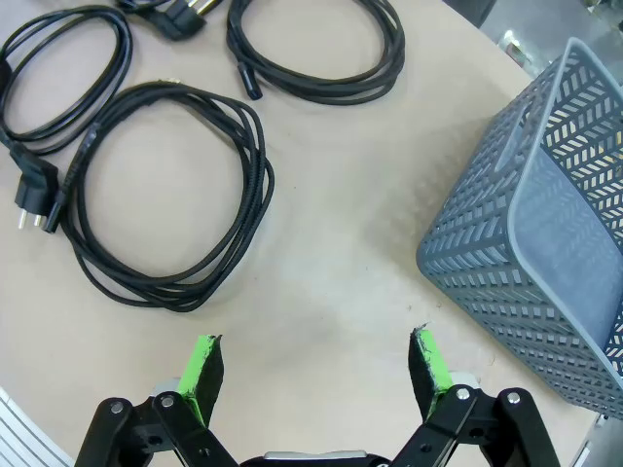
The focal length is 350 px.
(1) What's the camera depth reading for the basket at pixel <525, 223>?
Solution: About 29.4 centimetres
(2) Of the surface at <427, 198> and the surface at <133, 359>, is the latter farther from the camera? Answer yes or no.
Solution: No
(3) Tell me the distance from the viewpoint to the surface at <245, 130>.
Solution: About 24.4 centimetres
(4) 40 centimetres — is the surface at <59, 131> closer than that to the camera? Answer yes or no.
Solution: Yes
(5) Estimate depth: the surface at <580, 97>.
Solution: About 23.3 centimetres
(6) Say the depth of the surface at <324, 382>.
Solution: About 24.7 centimetres
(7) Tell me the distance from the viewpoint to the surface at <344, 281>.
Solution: About 26.0 centimetres
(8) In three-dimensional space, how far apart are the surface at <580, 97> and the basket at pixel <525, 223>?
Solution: About 13.4 centimetres
